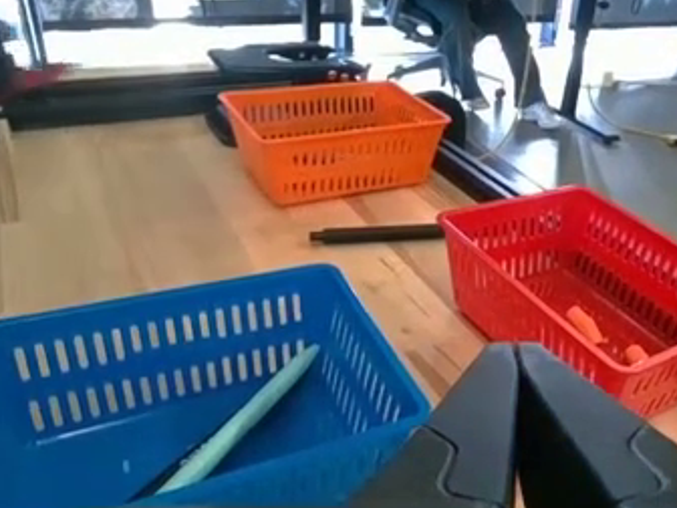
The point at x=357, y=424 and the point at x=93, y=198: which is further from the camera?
The point at x=93, y=198.
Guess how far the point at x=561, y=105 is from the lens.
340.0 cm.
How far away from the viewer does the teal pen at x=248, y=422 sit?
28.3 cm.
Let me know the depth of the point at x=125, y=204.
49.2 cm.
